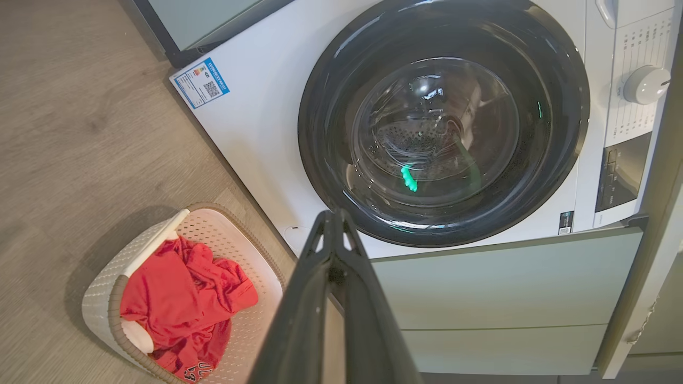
- How far is the basket at (102, 298) from me, looking through this camera? Report lengths in centimetres. Tell me briefly.
- Roughly 28.6 cm.
- What is the depth separation between the point at (157, 236) and the point at (607, 124), the farther of the two? Report lengths in centimetres. Tell me briefly.
- 7.6 cm more distance.
- What is the distance between the camera and the point at (259, 141)? Report lengths in centimetres. Tell me briefly.
- 56.3 cm.
- depth of the point at (340, 143)
Report lengths in centimetres. Answer in a sentence.
- It's 50.7 cm away.
